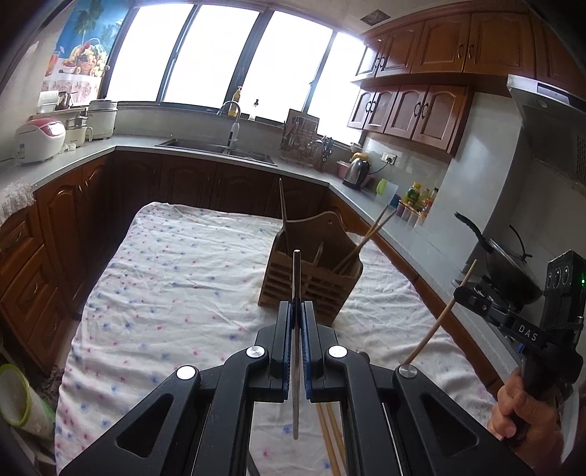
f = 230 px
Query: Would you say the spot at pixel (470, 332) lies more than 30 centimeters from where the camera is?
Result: Yes
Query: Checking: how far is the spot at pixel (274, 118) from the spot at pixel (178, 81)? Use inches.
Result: Approx. 38 inches
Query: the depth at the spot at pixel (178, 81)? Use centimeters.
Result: Approx. 134 centimeters
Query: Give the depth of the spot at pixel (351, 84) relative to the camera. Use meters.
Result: Approx. 1.68 meters
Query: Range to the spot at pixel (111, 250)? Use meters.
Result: Approx. 1.20 meters
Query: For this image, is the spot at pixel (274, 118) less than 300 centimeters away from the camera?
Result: Yes
